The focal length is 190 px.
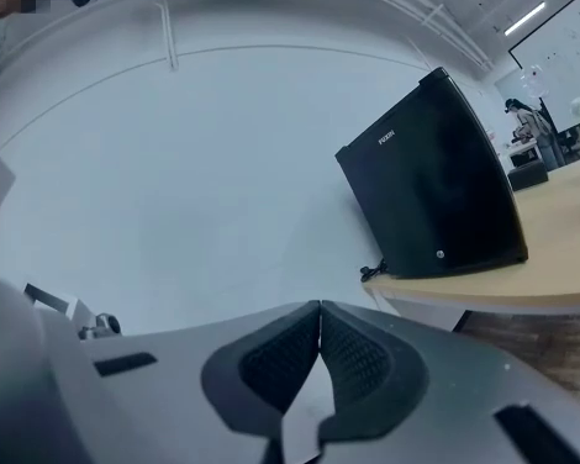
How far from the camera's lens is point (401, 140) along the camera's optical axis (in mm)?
385

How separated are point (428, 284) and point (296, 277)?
1.479 ft

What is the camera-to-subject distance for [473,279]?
335 mm

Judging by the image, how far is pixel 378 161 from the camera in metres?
0.469

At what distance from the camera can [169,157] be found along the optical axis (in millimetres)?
654

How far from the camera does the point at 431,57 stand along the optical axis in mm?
1535

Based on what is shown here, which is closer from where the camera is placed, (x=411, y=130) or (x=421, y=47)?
(x=411, y=130)

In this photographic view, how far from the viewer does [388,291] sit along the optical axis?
0.620m

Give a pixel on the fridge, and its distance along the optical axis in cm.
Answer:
(435,186), 36.1 cm

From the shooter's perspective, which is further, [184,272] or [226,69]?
[226,69]

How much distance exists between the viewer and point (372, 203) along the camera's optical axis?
54.9 cm

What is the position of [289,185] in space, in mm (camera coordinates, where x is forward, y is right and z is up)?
(752, -5, 189)

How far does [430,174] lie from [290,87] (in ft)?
2.879

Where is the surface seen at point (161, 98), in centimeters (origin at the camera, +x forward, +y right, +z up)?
(66.7, -62.5, 59.0)

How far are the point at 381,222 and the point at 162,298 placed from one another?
77.8cm

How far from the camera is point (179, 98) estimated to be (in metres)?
0.689

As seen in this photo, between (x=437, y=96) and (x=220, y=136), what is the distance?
770 mm

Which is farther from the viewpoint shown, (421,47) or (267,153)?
(421,47)
